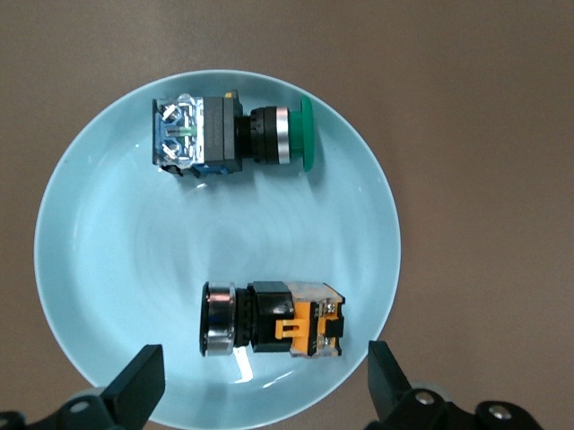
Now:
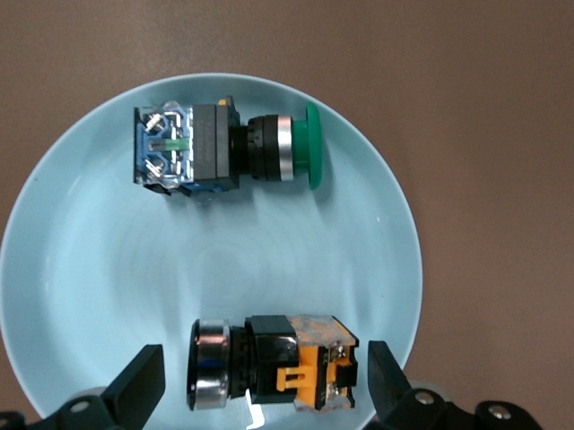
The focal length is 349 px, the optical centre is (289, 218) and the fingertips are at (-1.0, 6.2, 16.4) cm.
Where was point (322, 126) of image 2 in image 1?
[314, 117]
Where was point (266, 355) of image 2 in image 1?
[266, 310]
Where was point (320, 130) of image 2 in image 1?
[313, 120]
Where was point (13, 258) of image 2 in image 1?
[46, 232]
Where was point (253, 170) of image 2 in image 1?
[255, 154]
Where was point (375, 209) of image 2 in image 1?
[360, 190]
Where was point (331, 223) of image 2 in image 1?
[322, 202]
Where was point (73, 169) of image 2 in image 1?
[97, 154]
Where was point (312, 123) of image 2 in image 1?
[306, 113]
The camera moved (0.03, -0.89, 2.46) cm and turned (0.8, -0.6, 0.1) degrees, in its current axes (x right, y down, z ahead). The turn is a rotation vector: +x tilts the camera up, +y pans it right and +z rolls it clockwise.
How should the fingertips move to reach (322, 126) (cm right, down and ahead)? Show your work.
Same point in image 1: (314, 117)
Lens distortion: small
Corrected for the turn = (314, 117) rotated by (-0.8, 0.6, -0.1) degrees = (317, 122)
Parallax in x = 317 - 322 = -5 px, too small to triangulate
Estimated depth ≈ 16.0 cm
Right of the camera = (x - centre x) × depth / focal length = (322 - 289) × 16.0 / 349 = 1.5 cm
Down from the camera = (y - centre y) × depth / focal length = (126 - 218) × 16.0 / 349 = -4.2 cm
From the fingertips = (right, down, depth) - fingertips = (1.5, -4.2, 16.0) - (-1.0, 6.2, 16.4) = (2.5, -10.4, -0.4) cm
If I closed now, would that point be between the fingertips? no
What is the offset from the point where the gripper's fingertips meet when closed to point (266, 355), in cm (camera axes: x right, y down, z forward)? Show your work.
Same point in image 1: (266, 310)
Lens distortion: small
Corrected for the turn = (266, 310) rotated by (-0.8, 0.6, -0.1) degrees = (270, 315)
Parallax in y = 315 - 355 = -40 px
Pixels from centre = 315 - 218 = 97 px
Depth = (focal length × move down - pixels from centre × move ahead) / parallax = (349 × (-0.89) - 97 × 2.46) / (-40) = (-310.61 - 238.62) / (-40) = -549.23 / (-40) = 13.7 cm
Right of the camera = (x - centre x) × depth / focal length = (266 - 289) × 13.7 / 349 = -0.9 cm
Down from the camera = (y - centre y) × depth / focal length = (355 - 218) × 13.7 / 349 = 5.4 cm
From the fingertips = (right, down, depth) - fingertips = (-0.9, 5.4, 13.7) - (-1.0, 6.2, 16.4) = (0.1, -0.8, -2.7) cm
If I closed now, would that point be between the fingertips? maybe
